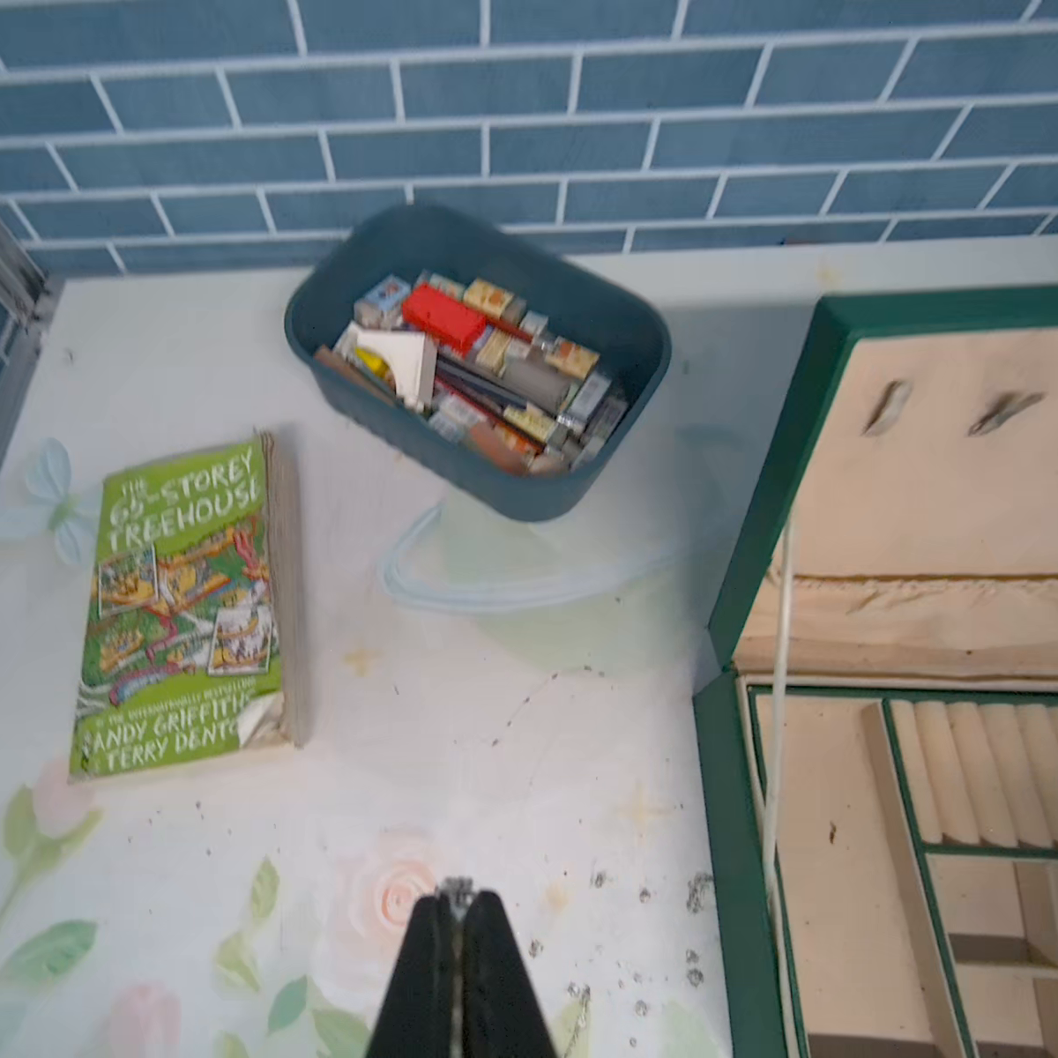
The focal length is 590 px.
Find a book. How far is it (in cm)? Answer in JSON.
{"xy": [191, 689], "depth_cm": 33.2}
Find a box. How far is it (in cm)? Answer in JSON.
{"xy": [1044, 472], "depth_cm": 23.0}
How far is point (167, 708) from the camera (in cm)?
33.0
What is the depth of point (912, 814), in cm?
27.1
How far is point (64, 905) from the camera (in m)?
0.329
